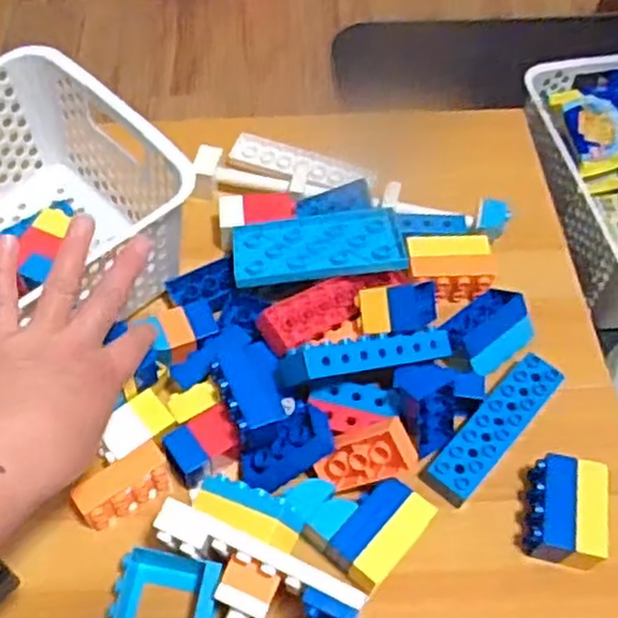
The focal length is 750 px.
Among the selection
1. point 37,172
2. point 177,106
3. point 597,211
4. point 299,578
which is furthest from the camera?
point 177,106

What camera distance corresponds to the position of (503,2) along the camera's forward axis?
177.5 centimetres

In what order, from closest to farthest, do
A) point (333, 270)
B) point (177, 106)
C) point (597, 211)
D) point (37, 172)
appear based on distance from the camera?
1. point (333, 270)
2. point (37, 172)
3. point (597, 211)
4. point (177, 106)

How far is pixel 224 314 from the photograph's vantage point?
565 mm

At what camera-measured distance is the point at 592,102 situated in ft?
2.75

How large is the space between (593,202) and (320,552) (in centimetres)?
49.0

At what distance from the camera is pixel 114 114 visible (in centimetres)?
55.5

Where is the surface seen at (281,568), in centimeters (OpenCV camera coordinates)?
(-1.6, 14.9, 42.4)

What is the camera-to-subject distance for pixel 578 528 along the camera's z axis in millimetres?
495

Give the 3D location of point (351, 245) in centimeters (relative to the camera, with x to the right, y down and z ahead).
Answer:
(3.1, -4.8, 58.6)

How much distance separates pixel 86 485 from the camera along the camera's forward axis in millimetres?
474

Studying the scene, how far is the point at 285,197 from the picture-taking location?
63.6cm

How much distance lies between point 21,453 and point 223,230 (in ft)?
0.93

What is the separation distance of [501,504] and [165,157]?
335mm

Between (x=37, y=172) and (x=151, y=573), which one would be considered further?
(x=37, y=172)

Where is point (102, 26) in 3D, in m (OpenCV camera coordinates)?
(-0.443, -0.602, 1.612)

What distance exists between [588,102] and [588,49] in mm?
141

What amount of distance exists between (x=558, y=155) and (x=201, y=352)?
19.02 inches

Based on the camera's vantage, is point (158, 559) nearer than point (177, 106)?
Yes

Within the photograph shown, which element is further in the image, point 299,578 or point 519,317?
point 519,317

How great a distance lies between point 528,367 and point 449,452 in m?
0.10

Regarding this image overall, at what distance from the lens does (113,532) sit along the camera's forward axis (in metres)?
0.49

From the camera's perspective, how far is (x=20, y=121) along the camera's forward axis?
2.017ft
